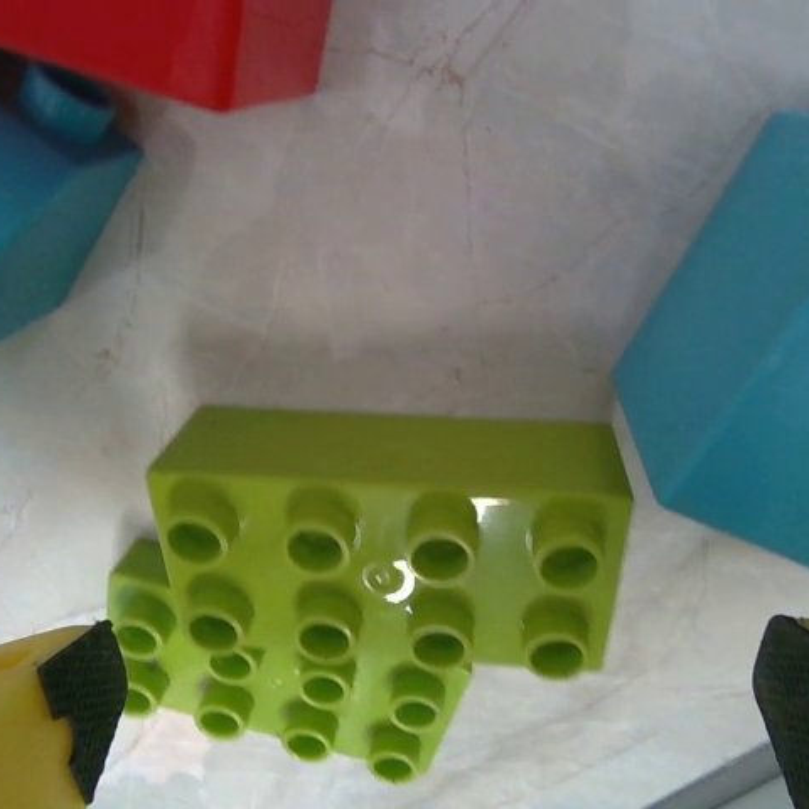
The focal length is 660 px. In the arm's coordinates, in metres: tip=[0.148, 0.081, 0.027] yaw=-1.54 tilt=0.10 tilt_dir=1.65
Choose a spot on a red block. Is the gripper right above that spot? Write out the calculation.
Red block: at (182, 42)
Where the gripper would land: (437, 656)
Offset right in the picture ≈ -0.018 m
Offset up in the picture ≈ 0.076 m
Picture right, in the arm's axes = (cos(yaw), sin(yaw)) = (cos(-1.54), sin(-1.54)) = (0.031, -1.000)
Picture up, in the arm's axes = (-sin(yaw), cos(yaw)) = (1.000, 0.031)
Move = offset right * picture right + offset up * picture up = -0.018 * (0.031, -1.000) + 0.076 * (1.000, 0.031) = (0.075, 0.020) m
New position = tip + move = (0.148, 0.081) + (0.075, 0.020) = (0.223, 0.101) m
Distance to move = sqrt(0.075^2 + 0.020^2) = 0.078 m
Lined up (within 0.02 m)? 0.078 >= 0.02, so no
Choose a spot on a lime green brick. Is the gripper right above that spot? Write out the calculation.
Lime green brick: at (385, 573)
Where the gripper would land: (437, 656)
Offset right in the picture ≈ -0.008 m
Offset up in the picture ≈ 0.012 m
Picture right, in the arm's axes = (cos(yaw), sin(yaw)) = (cos(-1.54), sin(-1.54)) = (0.031, -1.000)
Picture up, in the arm's axes = (-sin(yaw), cos(yaw)) = (1.000, 0.031)
Move = offset right * picture right + offset up * picture up = -0.008 * (0.031, -1.000) + 0.012 * (1.000, 0.031) = (0.012, 0.008) m
New position = tip + move = (0.148, 0.081) + (0.012, 0.008) = (0.160, 0.089) m
Distance to move = sqrt(0.012^2 + 0.008^2) = 0.014 m
Lined up (within 0.02 m)? 0.014 < 0.02, so yes
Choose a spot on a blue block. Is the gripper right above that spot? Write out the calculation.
Blue block: at (806, 354)
Where the gripper would land: (437, 656)
Offset right in the picture ≈ 0.034 m
Offset up in the picture ≈ 0.050 m
Picture right, in the arm's axes = (cos(yaw), sin(yaw)) = (cos(-1.54), sin(-1.54)) = (0.031, -1.000)
Picture up, in the arm's axes = (-sin(yaw), cos(yaw)) = (1.000, 0.031)
Move = offset right * picture right + offset up * picture up = 0.034 * (0.031, -1.000) + 0.050 * (1.000, 0.031) = (0.051, -0.032) m
New position = tip + move = (0.148, 0.081) + (0.051, -0.032) = (0.199, 0.049) m
Distance to move = sqrt(0.051^2 + (-0.032)^2) = 0.060 m
Lined up (within 0.02 m)? 0.060 >= 0.02, so no
